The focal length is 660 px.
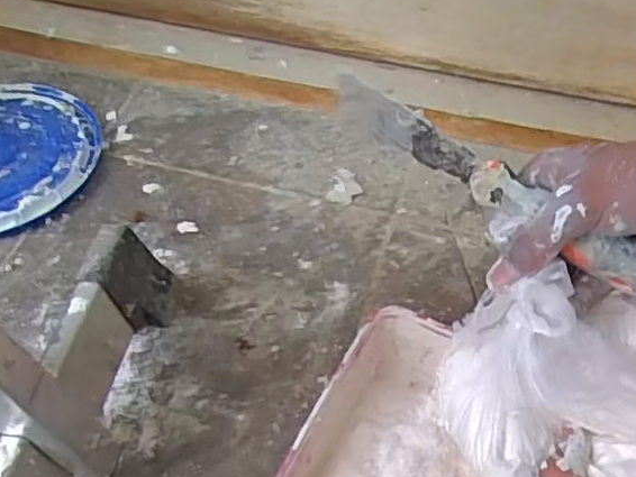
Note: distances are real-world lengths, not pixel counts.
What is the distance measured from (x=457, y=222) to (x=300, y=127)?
192mm

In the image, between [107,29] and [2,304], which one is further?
[107,29]

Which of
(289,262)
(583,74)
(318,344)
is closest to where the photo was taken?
(318,344)

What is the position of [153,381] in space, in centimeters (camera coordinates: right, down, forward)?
(-12.0, 10.4, 48.6)

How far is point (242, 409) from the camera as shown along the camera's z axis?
0.471m

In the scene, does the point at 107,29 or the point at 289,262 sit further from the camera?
the point at 107,29

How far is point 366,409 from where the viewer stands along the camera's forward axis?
45.9 cm

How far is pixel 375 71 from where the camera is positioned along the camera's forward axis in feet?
2.223

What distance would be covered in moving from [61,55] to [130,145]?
0.160 meters

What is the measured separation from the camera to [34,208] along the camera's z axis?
0.575 m

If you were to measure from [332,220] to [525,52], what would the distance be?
0.811 feet

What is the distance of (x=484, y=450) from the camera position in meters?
0.322

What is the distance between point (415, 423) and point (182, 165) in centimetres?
33.0

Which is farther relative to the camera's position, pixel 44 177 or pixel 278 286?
pixel 44 177

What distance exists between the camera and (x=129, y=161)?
2.081 feet

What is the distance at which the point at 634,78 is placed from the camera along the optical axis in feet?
1.999

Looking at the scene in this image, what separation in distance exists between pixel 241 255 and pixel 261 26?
265 mm

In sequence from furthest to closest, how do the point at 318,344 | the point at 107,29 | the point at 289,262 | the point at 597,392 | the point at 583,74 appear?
the point at 107,29 → the point at 583,74 → the point at 289,262 → the point at 318,344 → the point at 597,392

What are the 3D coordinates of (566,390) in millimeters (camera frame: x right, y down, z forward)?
(117, 71, 309)

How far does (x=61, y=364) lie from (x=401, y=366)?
232mm

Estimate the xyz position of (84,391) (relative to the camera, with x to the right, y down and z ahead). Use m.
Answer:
(-0.145, 0.095, 0.417)

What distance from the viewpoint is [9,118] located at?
64.6 cm

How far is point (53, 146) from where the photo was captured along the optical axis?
623 millimetres
